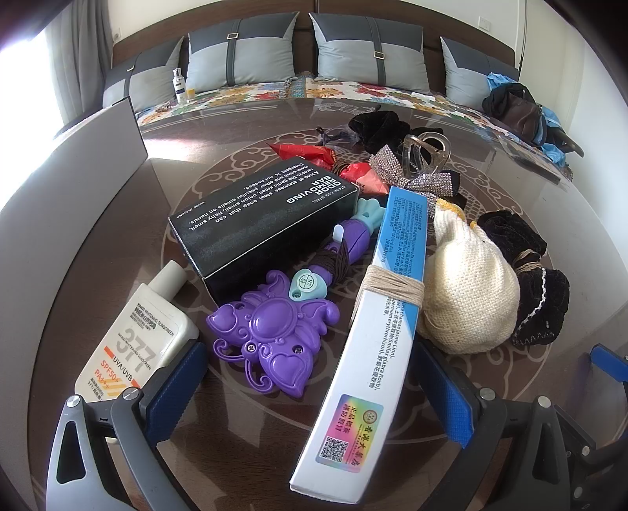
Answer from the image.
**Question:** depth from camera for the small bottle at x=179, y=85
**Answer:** The camera is 66.3 centimeters from the small bottle at x=179, y=85.

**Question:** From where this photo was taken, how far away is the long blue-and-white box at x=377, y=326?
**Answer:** Looks like 7.7 centimeters.

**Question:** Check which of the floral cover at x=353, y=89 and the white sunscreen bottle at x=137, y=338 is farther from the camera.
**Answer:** The floral cover sits farther back.

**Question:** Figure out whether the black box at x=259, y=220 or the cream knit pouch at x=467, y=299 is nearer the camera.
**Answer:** It looks like the cream knit pouch is nearer.

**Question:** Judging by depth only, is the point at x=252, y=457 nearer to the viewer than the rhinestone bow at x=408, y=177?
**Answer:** yes

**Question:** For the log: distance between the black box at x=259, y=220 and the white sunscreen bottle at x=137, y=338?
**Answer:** Approximately 8.9 centimeters.

